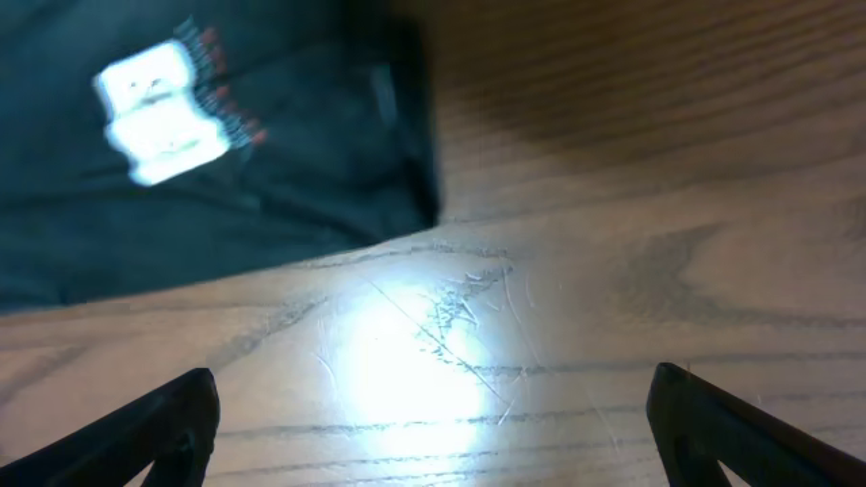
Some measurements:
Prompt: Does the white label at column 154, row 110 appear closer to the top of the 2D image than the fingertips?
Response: Yes.

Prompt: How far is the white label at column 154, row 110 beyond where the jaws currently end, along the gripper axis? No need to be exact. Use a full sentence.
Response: Looking down the gripper's axis, the fingertips are behind the white label at column 154, row 110 by 0.11 m.

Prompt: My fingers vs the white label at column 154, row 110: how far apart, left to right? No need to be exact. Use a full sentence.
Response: The lateral move that lines the hand up with the white label at column 154, row 110 is 0.11 m left.

